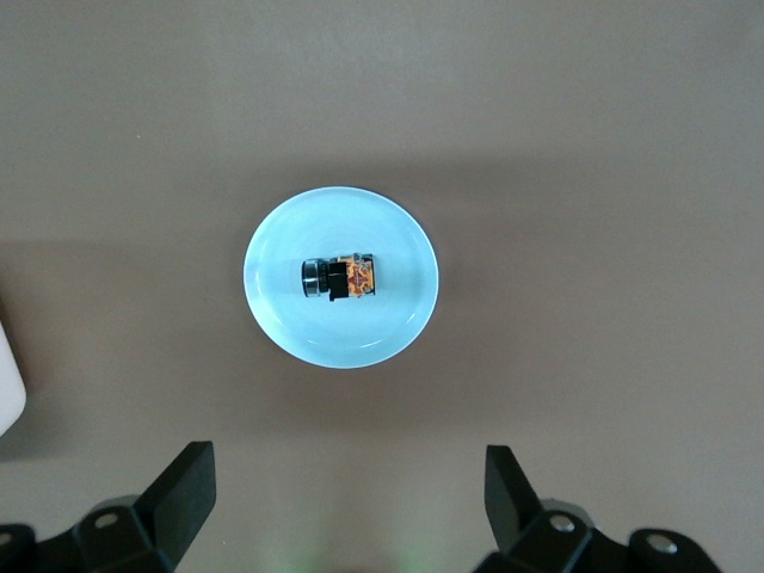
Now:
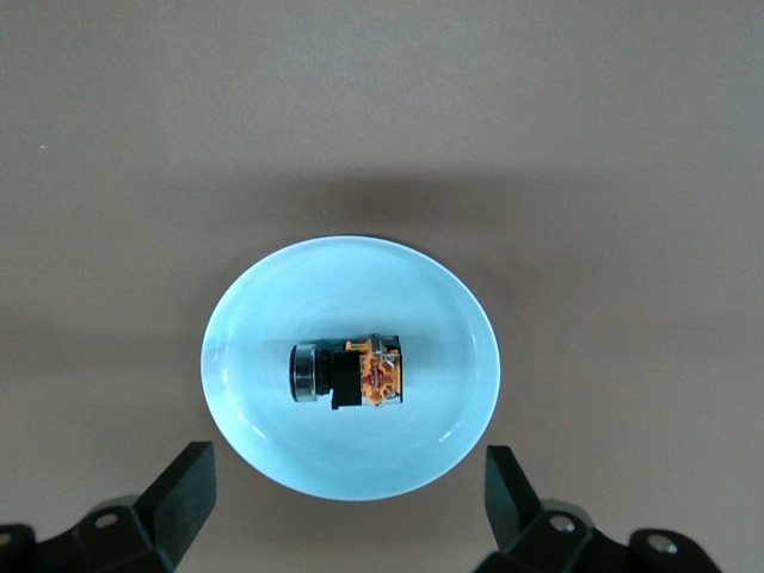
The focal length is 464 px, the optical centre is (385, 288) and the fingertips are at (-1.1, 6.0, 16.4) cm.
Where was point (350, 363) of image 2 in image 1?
[340, 270]
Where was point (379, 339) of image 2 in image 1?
[359, 255]
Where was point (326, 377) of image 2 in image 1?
[325, 280]
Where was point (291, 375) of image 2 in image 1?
[303, 279]
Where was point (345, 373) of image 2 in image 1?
[337, 275]
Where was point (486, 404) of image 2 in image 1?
[430, 297]
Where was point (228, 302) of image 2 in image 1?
[260, 234]
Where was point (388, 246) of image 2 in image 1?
[364, 193]
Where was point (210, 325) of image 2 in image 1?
[249, 250]
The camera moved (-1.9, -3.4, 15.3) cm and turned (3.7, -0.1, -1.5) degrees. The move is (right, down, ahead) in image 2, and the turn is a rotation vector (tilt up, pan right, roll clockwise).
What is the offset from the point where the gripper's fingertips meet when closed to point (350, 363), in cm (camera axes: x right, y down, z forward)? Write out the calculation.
Match in image 1: (340, 270)
Lens distortion: small
With the camera's turn undone = (340, 270) rotated by (-3.7, 0.1, 1.5) degrees = (341, 299)
Parallax in y = 299 − 363 = -64 px
Pixels from centre = 299 − 288 = 11 px
Depth = (focal length × move down − pixels from centre × move ahead) ÷ parallax = (464 × (-3.4) − 11 × 15.3) ÷ (-64) = (-1577.6 − 168.3) ÷ (-64) = -1745.9 ÷ (-64) = 27.3 cm
Right of the camera = (x − centre x) × depth ÷ focal length = (350 − 385) × 27.3 ÷ 464 = -2.1 cm
Down from the camera = (y − centre y) × depth ÷ focal length = (363 − 288) × 27.3 ÷ 464 = 4.4 cm
Offset = (right, down, depth) − fingertips = (-2.1, 4.4, 27.3) − (-1.1, 6.0, 16.4) = (-1.0, -1.6, 10.9) cm
Between the fingers? no
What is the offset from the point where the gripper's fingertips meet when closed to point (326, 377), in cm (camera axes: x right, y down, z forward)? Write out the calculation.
Match in image 1: (325, 280)
Lens distortion: small
With the camera's turn undone = (325, 280) rotated by (-3.7, 0.1, 1.5) degrees = (326, 308)
Parallax in y = 308 − 377 = -69 px
Pixels from centre = 308 − 288 = 20 px
Depth = (focal length × move down − pixels from centre × move ahead) ÷ parallax = (464 × (-3.4) − 20 × 15.3) ÷ (-69) = (-1577.6 − 306) ÷ (-69) = -1883.6 ÷ (-69) = 27.3 cm
Right of the camera = (x − centre x) × depth ÷ focal length = (326 − 385) × 27.3 ÷ 464 = -3.5 cm
Down from the camera = (y − centre y) × depth ÷ focal length = (377 − 288) × 27.3 ÷ 464 = 5.2 cm
Offset = (right, down, depth) − fingertips = (-3.5, 5.2, 27.3) − (-1.1, 6.0, 16.4) = (-2.4, -0.8, 10.9) cm
Between the fingers? no
